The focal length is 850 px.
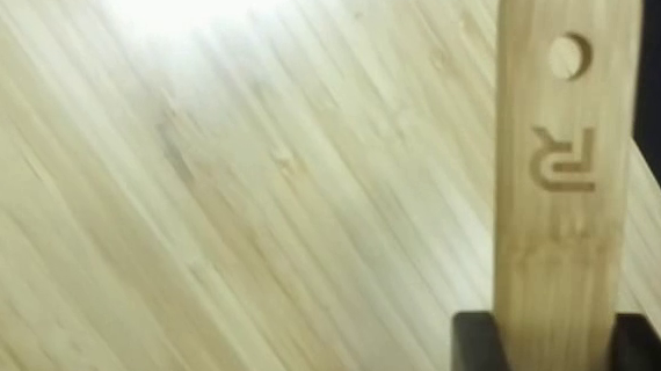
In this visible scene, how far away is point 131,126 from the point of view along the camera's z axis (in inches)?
10.66

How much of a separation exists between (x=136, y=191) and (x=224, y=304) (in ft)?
0.145

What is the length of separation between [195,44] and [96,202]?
58mm

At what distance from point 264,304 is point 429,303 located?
55 mm

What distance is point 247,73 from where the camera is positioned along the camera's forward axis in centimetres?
27.7

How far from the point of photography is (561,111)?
0.150m

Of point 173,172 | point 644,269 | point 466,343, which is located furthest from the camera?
point 644,269

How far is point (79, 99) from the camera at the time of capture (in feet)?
0.882

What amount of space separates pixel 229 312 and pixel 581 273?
0.144 m

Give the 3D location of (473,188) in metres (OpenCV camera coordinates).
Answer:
(0.049, 0.001, 0.287)

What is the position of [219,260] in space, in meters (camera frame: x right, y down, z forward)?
(-0.035, 0.024, 0.273)

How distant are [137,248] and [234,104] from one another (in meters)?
0.054

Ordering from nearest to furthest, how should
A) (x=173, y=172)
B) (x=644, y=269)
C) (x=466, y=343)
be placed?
(x=466, y=343)
(x=173, y=172)
(x=644, y=269)

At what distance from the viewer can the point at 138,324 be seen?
0.269 meters

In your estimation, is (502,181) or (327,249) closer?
(502,181)

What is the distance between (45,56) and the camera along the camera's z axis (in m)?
0.268

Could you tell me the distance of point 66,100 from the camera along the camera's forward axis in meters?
0.268

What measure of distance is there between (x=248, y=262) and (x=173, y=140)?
4.5 centimetres

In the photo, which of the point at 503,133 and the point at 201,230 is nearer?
the point at 503,133

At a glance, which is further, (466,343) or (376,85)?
(376,85)

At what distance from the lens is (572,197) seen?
0.153m

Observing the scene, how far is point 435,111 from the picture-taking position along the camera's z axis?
0.938ft

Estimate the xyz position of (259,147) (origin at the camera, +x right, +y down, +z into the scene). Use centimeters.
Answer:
(-2.2, -1.2, 27.6)
